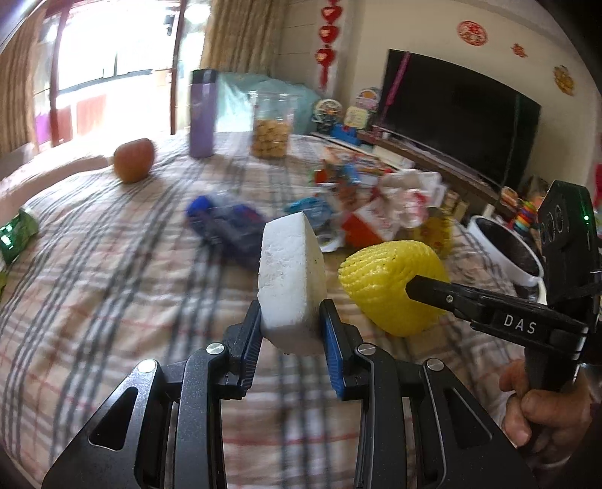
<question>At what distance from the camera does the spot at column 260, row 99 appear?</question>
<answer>41.2 cm</answer>
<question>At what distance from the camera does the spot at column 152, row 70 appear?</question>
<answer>227.7 cm</answer>
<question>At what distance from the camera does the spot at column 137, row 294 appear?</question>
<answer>16.7 cm</answer>
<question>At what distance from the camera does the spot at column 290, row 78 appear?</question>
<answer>217.3 cm</answer>
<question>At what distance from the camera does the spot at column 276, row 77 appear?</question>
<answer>229.3 cm</answer>
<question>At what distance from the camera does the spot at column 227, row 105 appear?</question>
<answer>180.2 cm</answer>
